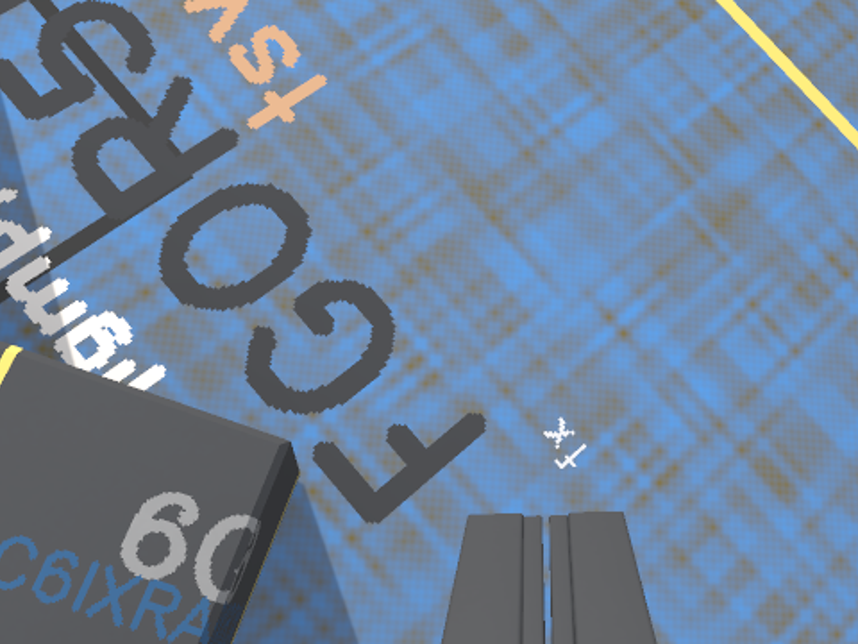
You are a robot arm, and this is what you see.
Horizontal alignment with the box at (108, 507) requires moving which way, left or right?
My answer: left.

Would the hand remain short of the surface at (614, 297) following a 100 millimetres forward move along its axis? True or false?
False

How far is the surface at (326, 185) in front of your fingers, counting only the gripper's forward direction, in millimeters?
The surface at (326, 185): 55 millimetres.

